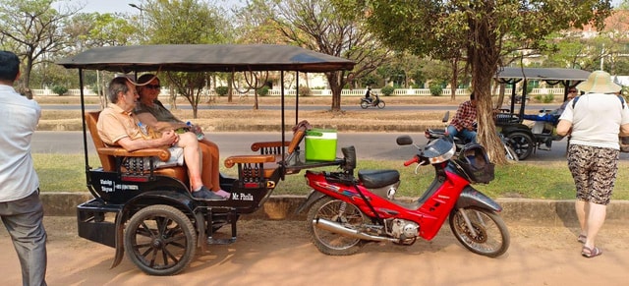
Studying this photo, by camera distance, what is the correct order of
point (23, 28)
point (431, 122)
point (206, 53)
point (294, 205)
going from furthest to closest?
1. point (23, 28)
2. point (431, 122)
3. point (294, 205)
4. point (206, 53)

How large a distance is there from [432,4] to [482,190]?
2.77 m

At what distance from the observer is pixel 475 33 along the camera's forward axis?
662 cm

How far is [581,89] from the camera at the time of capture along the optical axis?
4.10 metres

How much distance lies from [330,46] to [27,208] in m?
15.9

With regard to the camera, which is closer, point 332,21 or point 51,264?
point 51,264

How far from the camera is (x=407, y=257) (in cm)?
404

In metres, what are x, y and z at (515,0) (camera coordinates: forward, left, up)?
(5.80, -2.62, 1.86)

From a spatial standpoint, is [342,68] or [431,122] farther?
[431,122]

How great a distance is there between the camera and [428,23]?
21.3ft

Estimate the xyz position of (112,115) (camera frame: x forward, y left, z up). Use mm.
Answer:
(3764, 1709, 233)

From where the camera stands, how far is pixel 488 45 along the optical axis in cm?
699

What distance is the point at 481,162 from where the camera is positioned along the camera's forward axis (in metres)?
3.88

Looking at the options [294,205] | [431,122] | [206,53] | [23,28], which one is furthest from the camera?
[23,28]

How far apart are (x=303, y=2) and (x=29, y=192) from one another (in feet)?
50.3

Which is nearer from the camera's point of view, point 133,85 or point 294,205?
point 133,85

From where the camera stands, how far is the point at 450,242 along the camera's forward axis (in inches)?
174

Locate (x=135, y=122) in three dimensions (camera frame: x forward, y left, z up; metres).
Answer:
(3.98, 1.61, 0.18)

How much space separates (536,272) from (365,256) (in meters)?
1.44

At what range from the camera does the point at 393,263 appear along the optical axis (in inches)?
154

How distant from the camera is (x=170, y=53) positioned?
3.74 metres

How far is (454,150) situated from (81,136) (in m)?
11.9

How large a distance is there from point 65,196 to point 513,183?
5.65 m
